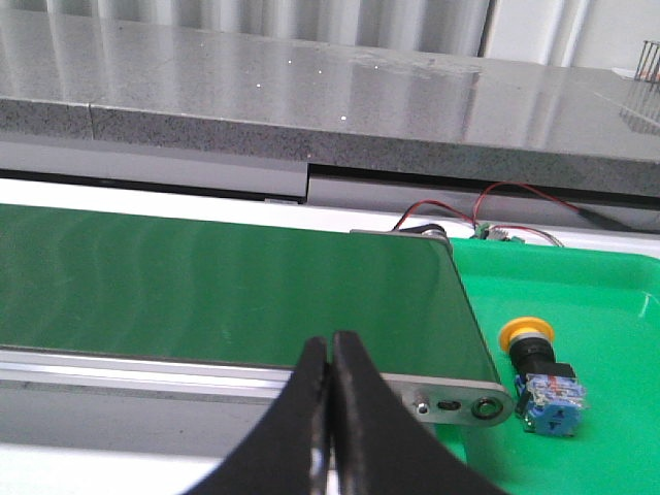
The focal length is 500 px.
In the camera's view, would moving the gripper a little to the left bring it sideways nearer to the green belt at (228, 294)? Answer: yes
The green belt at (228, 294) never gets reached by a sideways scan starting at the image centre if the scan goes which way, left or right? Answer: right
